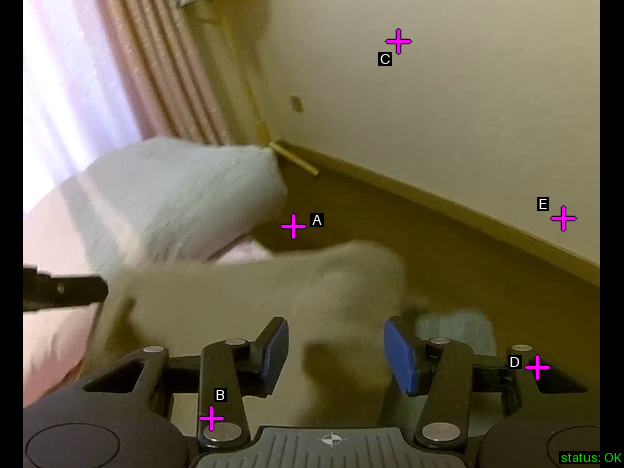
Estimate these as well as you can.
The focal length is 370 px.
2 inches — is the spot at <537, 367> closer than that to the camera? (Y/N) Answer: N
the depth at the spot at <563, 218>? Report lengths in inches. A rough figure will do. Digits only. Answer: 39
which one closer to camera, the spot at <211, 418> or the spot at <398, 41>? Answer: spot at <211, 418>
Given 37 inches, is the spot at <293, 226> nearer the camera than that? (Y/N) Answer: N
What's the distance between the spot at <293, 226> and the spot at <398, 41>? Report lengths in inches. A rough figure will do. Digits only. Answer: 34
